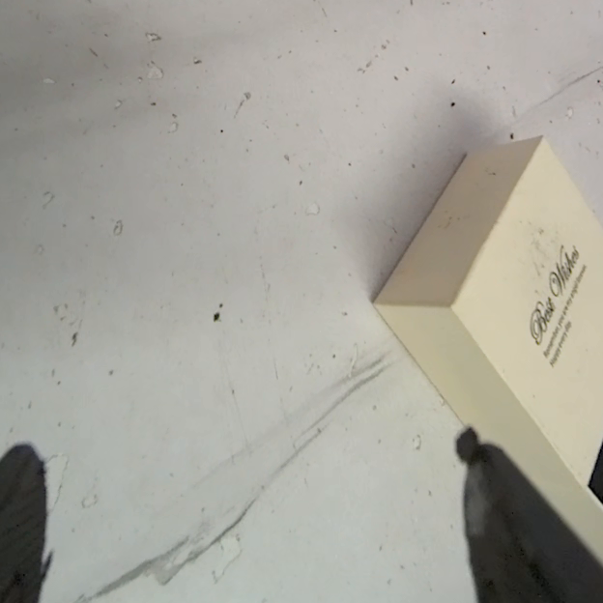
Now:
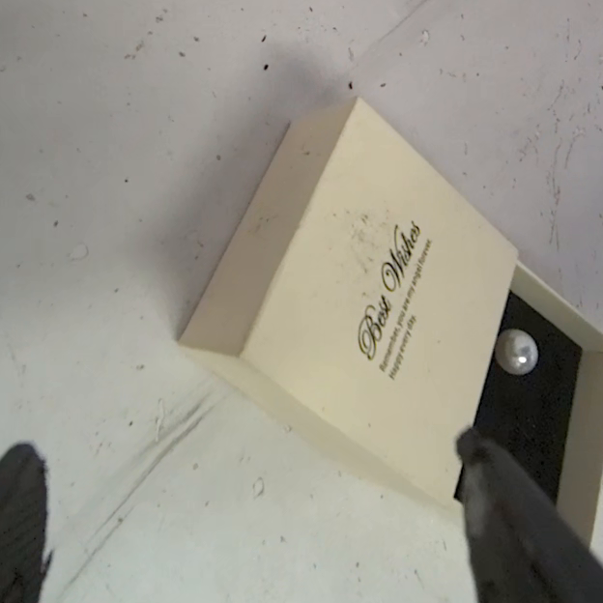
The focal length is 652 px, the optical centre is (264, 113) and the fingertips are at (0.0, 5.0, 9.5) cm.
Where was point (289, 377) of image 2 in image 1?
[482, 336]
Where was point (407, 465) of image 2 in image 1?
[558, 441]
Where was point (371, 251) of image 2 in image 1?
[543, 260]
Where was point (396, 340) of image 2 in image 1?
[557, 336]
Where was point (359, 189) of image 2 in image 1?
[539, 208]
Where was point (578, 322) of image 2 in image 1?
out of view
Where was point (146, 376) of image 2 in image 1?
[347, 322]
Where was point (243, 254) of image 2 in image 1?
[434, 242]
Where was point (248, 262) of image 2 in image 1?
[442, 246]
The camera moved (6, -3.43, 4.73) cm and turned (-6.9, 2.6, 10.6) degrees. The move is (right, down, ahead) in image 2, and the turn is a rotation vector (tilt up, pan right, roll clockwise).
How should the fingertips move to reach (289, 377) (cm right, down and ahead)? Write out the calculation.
In image 1: (482, 336)
Lens distortion: small
Without the rotation = (482, 336) rotated by (6.9, -2.6, -10.6) degrees = (472, 210)
Shift in x = 472 - 289 = 183 px
Pixels from centre = 472 - 264 = 208 px
Depth = (focal length * move right - pixels from centre * move ahead) / shift = (652 * 6 - 208 * 4.73) / 183 = (3912 - 983.84) / 183 = 2928.16 / 183 = 16.0 cm
Right of the camera: about 0.6 cm
Down from the camera: about 6.1 cm
Offset = (right, down, depth) - fingertips = (0.6, 6.1, 16.0) - (0.0, 5.0, 9.5) = (0.6, 1.1, 6.5) cm
Between the fingers? no
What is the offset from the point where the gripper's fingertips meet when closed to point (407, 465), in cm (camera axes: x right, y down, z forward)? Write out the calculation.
In image 1: (558, 441)
Lens distortion: small
Without the rotation = (558, 441) rotated by (6.9, -2.6, -10.6) degrees = (555, 291)
Shift in y = 291 - 465 = -174 px
Pixels from centre = 291 - 113 = 178 px
Depth = (focal length * move down - pixels from centre * move ahead) / shift = (652 * (-3.43) - 178 * 4.73) / (-174) = (-2236.36 - 841.94) / (-174) = -3078.3 / (-174) = 17.7 cm
Right of the camera: about 3.9 cm
Down from the camera: about 9.0 cm
Offset = (right, down, depth) - fingertips = (3.9, 9.0, 17.7) - (0.0, 5.0, 9.5) = (3.9, 4.0, 8.2) cm
Between the fingers? no
